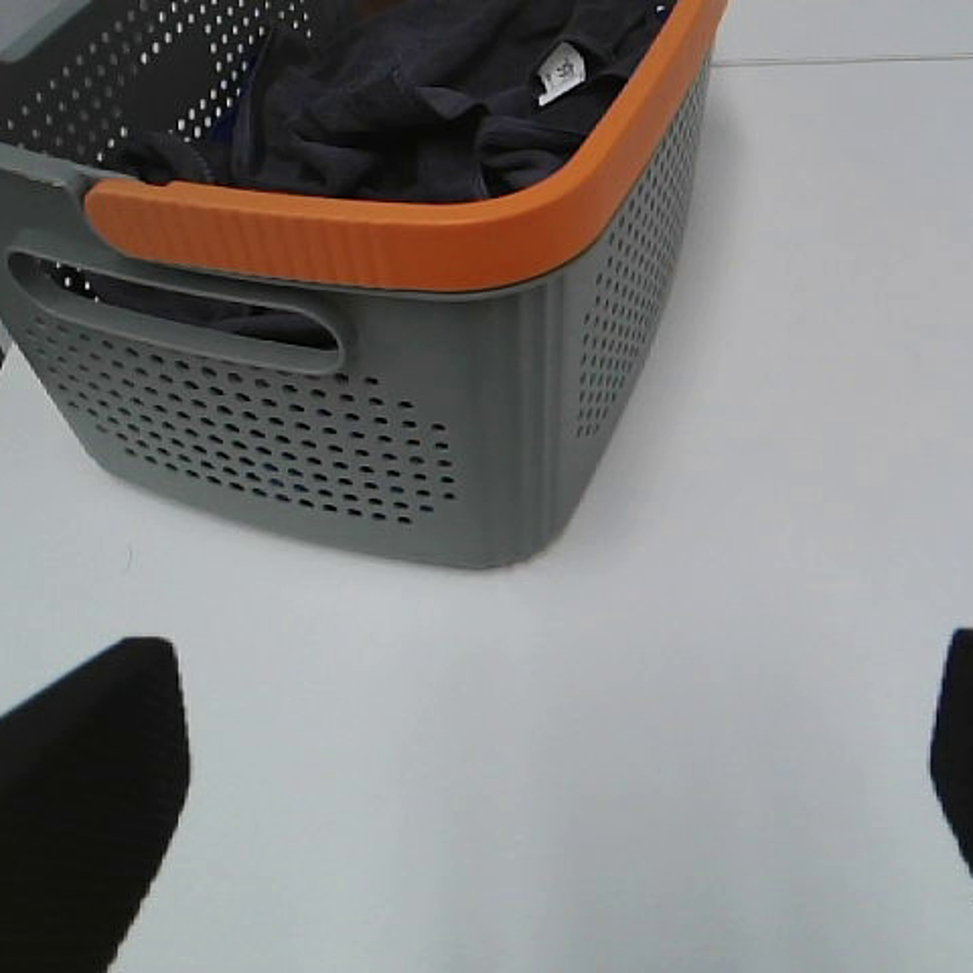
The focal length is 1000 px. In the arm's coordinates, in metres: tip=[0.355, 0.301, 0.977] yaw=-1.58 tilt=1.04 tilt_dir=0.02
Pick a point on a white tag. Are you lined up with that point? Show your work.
White tag: at (560, 76)
Where the gripper would land, going straight down: below the picture
Gap right in the picture ≈ -0.004 m
Gap up in the picture ≈ 0.400 m
Picture right, in the arm's axes = (cos(yaw), sin(yaw)) = (cos(-1.58), sin(-1.58)) = (-0.009, -1.000)
Picture up, in the arm's axes = (-sin(yaw), cos(yaw)) = (1.000, -0.009)
Move = gap right · picture right + gap up · picture up = -0.004 · (-0.009, -1.000) + 0.400 · (1.000, -0.009) = (0.400, 0.000) m
New position = tip + move = (0.355, 0.301) + (0.400, 0.000) = (0.755, 0.301) m
Length of the move = √(0.400² + 0.000²) = 0.400 m
Lined up (within 0.02 m)? 0.400 ≥ 0.02, so no
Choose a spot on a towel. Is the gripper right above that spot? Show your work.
Towel: at (424, 104)
Where the gripper would land, going straight down: below the picture
Gap right in the picture ≈ -0.068 m
Gap up in the picture ≈ 0.379 m
Picture right, in the arm's axes = (cos(yaw), sin(yaw)) = (cos(-1.58), sin(-1.58)) = (-0.009, -1.000)
Picture up, in the arm's axes = (-sin(yaw), cos(yaw)) = (1.000, -0.009)
Move = gap right · picture right + gap up · picture up = -0.068 · (-0.009, -1.000) + 0.379 · (1.000, -0.009) = (0.380, 0.065) m
New position = tip + move = (0.355, 0.301) + (0.380, 0.065) = (0.735, 0.366) m
Length of the move = √(0.380² + 0.065²) = 0.386 m
Lined up (within 0.02 m)? 0.386 ≥ 0.02, so no
